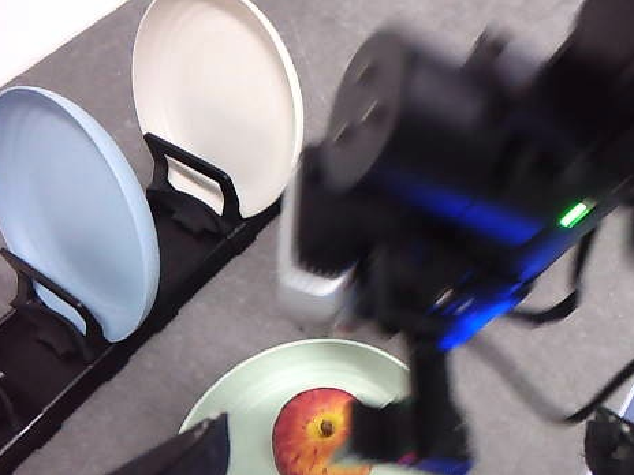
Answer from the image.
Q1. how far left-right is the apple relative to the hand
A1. Left 64 mm

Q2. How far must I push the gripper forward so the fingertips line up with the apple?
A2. Approximately 243 mm

